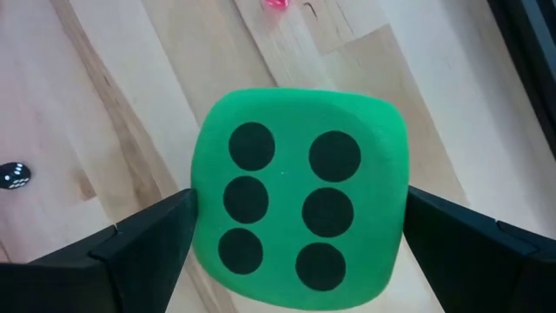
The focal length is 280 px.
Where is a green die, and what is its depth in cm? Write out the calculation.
Position in the image: (300, 170)
Endpoints: (198, 193), (404, 205)
Span in the image = √((404 - 198)² + (205 - 193)²) = 206 px
True span ≈ 7.0 cm
Depth = focal length × true span / span in the image = 280 × 7.0 / 206 = 9.5 cm
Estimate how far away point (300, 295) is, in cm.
9.8
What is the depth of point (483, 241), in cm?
6.7
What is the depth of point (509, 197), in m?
0.167
